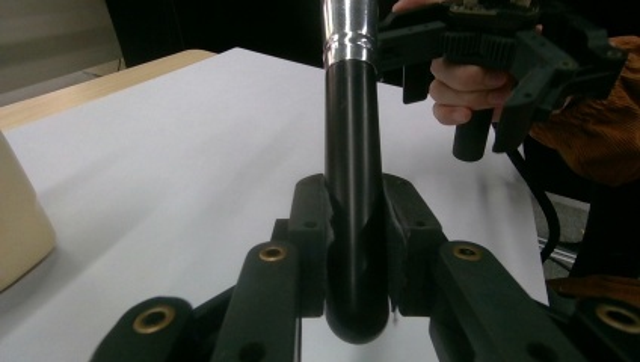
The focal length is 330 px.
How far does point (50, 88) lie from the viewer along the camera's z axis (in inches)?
53.99

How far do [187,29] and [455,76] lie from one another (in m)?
1.372

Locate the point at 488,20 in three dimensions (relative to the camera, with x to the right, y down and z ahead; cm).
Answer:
(9.7, -9.3, 18.8)

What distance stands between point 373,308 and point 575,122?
0.301 meters

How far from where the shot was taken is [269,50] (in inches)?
45.09

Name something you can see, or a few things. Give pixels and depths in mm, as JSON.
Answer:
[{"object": "brush", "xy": [353, 189], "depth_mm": 83}]

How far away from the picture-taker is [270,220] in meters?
0.264

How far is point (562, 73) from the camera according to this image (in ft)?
0.455

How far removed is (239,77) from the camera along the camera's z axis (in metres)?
0.496

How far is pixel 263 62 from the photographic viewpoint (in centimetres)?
56.0

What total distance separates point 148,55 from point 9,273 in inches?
51.39

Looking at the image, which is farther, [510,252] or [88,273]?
[510,252]

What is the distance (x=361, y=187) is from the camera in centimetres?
8.3

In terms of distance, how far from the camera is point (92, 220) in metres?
0.242

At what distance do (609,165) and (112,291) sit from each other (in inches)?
16.02

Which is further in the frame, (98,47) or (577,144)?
(98,47)

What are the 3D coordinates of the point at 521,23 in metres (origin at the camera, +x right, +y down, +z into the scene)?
(0.113, -0.089, 0.182)

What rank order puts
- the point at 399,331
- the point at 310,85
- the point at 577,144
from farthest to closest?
1. the point at 310,85
2. the point at 577,144
3. the point at 399,331
